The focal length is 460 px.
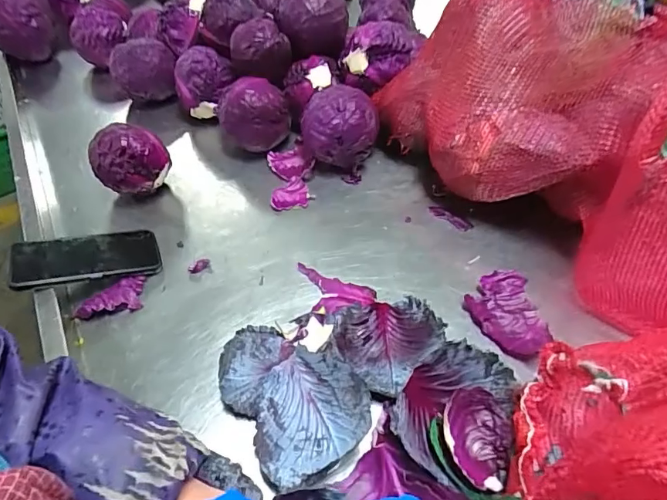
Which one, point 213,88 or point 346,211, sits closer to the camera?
point 346,211

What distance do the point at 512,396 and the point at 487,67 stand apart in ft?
1.283

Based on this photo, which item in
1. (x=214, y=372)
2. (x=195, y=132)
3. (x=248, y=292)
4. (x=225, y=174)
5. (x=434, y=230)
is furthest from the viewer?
(x=195, y=132)

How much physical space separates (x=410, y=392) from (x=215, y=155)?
20.11 inches

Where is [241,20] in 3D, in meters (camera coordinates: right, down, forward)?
(-0.146, -0.363, 0.713)

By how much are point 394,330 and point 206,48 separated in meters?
0.562

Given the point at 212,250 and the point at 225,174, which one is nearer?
the point at 212,250

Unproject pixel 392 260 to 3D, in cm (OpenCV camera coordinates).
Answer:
(7.4, 1.3, 58.5)

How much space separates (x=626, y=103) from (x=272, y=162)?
17.89 inches

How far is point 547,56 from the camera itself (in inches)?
22.04

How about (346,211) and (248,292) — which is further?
(346,211)

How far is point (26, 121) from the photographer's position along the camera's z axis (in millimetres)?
826

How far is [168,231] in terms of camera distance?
62.4 centimetres

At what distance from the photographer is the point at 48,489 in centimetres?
21.8

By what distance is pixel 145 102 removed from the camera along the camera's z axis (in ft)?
2.662

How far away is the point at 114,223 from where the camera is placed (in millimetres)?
656

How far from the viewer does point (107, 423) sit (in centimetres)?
28.1

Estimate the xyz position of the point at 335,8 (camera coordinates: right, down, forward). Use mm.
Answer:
(2, -373, 703)

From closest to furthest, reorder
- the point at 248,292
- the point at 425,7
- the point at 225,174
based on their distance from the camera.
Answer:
the point at 248,292
the point at 225,174
the point at 425,7

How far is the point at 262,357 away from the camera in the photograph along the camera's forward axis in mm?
489

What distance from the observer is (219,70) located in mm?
744

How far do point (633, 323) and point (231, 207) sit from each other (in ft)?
1.664

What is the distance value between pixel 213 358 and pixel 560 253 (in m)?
0.447
